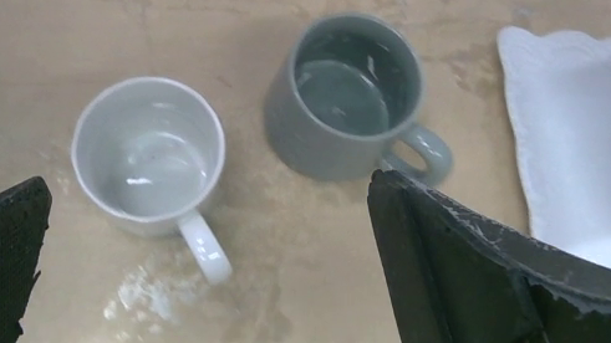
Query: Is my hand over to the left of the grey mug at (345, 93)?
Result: Yes.
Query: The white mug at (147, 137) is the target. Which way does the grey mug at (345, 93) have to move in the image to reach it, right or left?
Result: left
